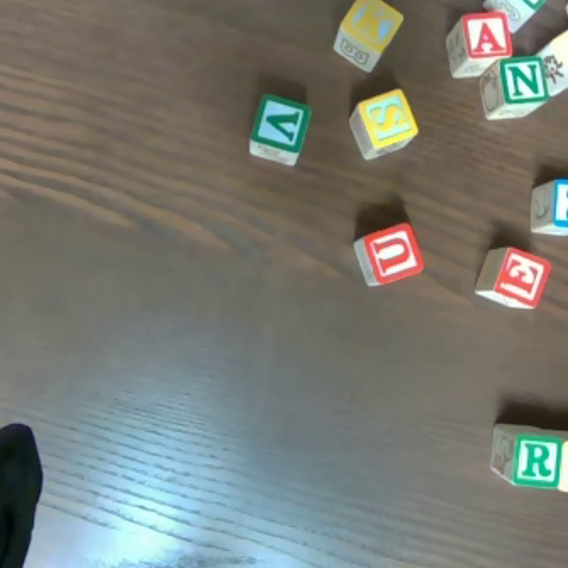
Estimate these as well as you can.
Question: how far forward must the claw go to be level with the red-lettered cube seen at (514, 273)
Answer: Around 227mm.

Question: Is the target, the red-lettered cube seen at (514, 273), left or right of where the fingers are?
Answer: Right.

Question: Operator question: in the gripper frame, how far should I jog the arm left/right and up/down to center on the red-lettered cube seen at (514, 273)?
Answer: 129mm to the right and 81mm down.

